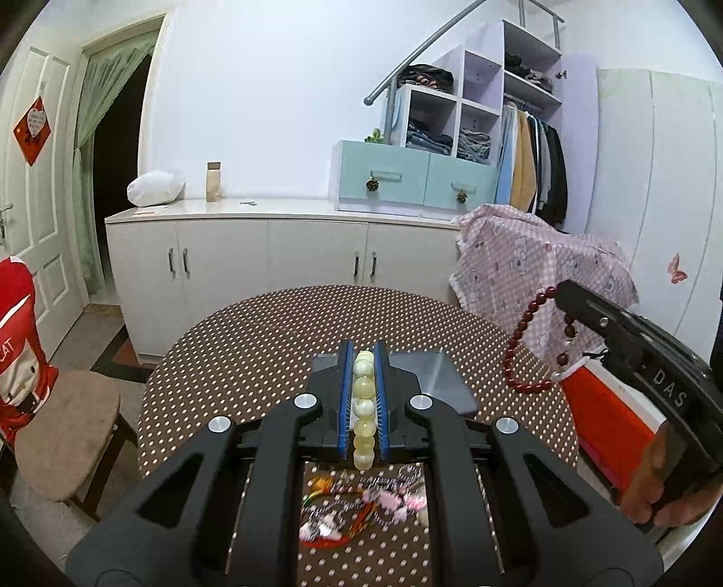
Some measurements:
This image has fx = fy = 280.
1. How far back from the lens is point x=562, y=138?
1.121 meters
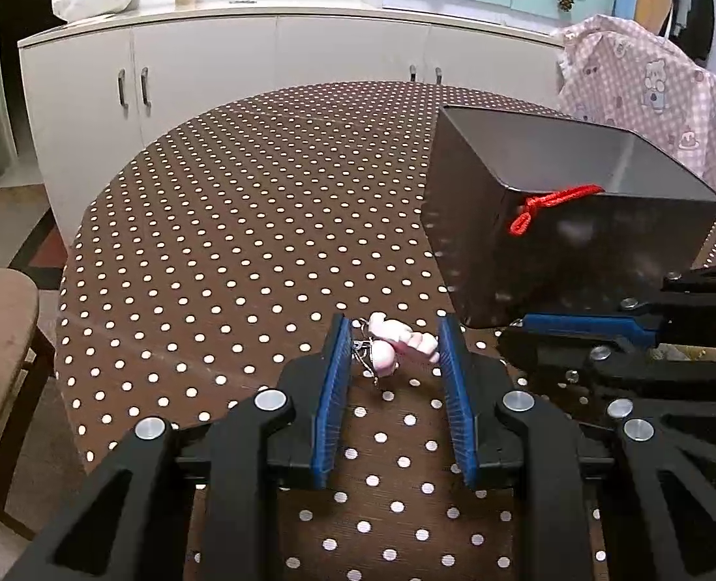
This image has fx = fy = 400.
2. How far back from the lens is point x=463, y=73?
0.895 meters
